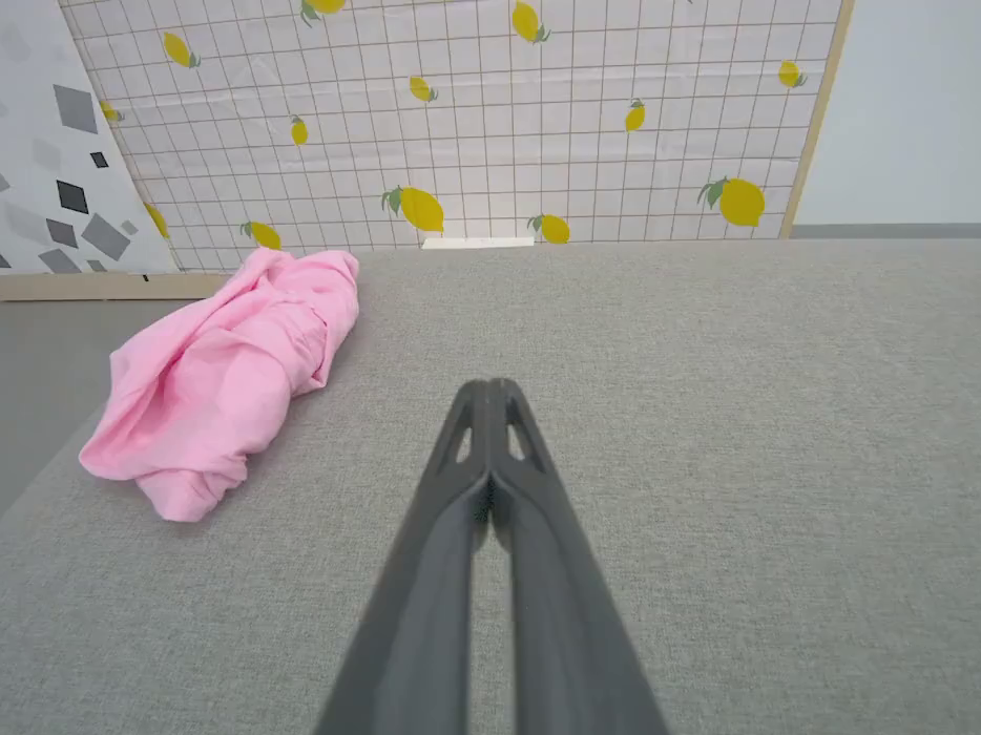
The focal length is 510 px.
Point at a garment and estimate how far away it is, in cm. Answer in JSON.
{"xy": [229, 379], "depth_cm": 27.7}
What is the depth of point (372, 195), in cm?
97.5
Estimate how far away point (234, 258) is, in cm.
108.5
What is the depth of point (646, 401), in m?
0.292
